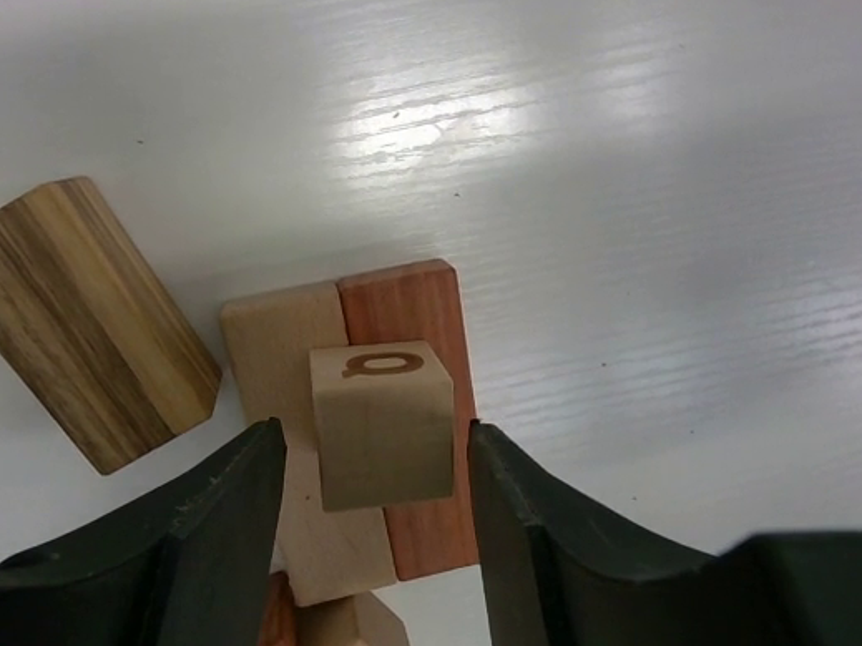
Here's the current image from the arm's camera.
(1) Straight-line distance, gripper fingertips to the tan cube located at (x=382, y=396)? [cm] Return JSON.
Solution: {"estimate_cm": 1.6}
